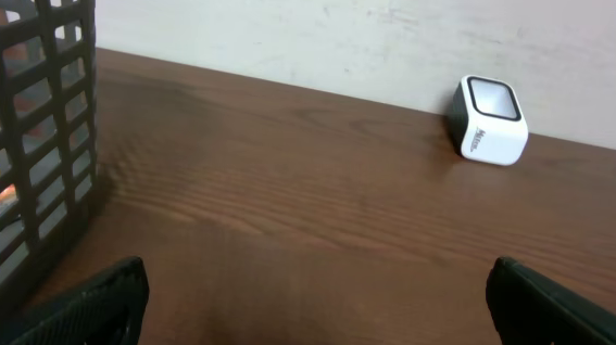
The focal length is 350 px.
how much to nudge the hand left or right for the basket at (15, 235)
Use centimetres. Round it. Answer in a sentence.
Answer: Measured sideways from the fingers, the position of the basket at (15, 235) is 17 cm to the left.
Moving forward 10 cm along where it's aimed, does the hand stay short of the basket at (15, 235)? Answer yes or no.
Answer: No
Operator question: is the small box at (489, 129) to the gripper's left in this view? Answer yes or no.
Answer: No
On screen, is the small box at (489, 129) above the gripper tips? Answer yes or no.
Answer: Yes.
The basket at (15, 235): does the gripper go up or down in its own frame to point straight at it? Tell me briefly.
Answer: Move the gripper down.
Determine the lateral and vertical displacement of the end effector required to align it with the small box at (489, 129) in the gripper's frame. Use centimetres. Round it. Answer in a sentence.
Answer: Move the gripper 23 cm to the right and 11 cm down.
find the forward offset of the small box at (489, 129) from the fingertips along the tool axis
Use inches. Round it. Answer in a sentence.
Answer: To be level with the small box at (489, 129), the gripper must still advance 14 in.
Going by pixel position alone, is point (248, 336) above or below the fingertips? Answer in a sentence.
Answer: Point (248, 336) appears below the fingertips in the photo.
